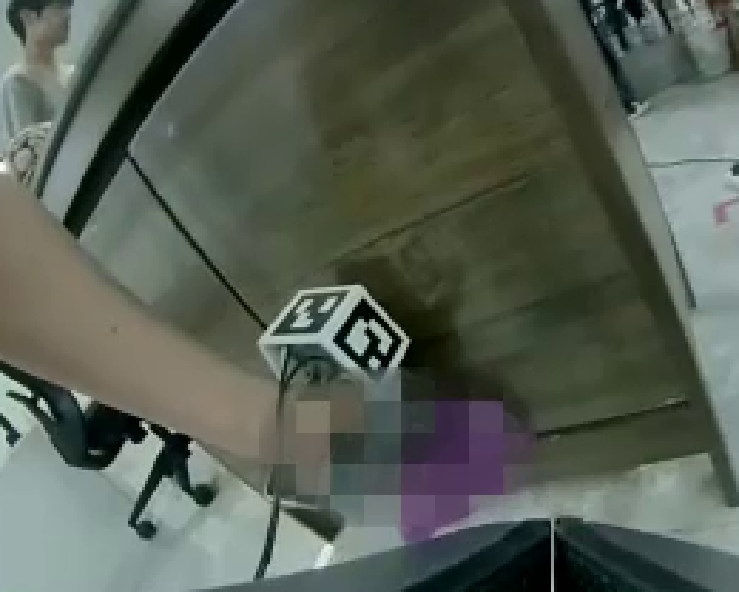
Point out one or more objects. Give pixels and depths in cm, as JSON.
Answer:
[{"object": "cloth", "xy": [470, 442], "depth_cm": 39.5}]

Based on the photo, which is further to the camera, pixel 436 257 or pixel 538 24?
pixel 436 257

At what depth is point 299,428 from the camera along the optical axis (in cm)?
32.1

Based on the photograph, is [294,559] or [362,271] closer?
[362,271]

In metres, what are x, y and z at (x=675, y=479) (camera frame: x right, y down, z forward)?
(0.375, 0.246, 0.431)

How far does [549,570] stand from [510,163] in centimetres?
23.7

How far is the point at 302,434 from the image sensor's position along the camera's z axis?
320mm

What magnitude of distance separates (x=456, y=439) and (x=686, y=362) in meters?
0.224

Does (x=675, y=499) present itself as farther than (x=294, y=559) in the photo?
No

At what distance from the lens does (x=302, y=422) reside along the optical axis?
1.054 ft

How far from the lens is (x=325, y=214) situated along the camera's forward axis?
0.359 meters

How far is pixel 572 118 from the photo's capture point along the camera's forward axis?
0.226 m

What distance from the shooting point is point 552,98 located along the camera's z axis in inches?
8.90

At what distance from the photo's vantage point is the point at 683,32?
1761mm

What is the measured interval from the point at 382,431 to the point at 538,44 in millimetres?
285

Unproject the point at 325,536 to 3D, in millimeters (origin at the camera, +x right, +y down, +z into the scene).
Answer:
(-114, 472, 842)

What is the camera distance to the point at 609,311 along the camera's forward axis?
286 millimetres

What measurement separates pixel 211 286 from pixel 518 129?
0.356 metres
